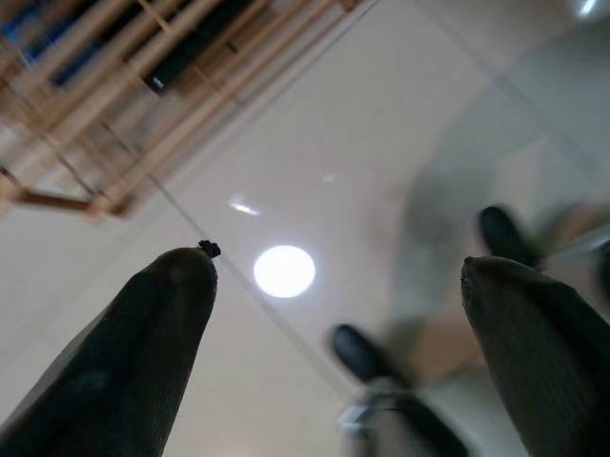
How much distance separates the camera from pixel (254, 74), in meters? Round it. The z-distance from the camera to pixel (254, 74) is 0.69 m.
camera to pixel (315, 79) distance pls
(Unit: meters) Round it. Pixel (315, 79) sits 0.69 m from the camera.
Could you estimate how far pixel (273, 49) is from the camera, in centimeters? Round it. The z-distance from the camera to pixel (273, 49) is 69 cm.
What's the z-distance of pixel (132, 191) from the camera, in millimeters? Pixel (132, 191) lies at roughly 704 mm from the camera.
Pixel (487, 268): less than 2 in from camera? No
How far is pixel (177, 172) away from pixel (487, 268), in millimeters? Pixel (487, 268) lies at a distance from pixel (177, 172) of about 688 mm.
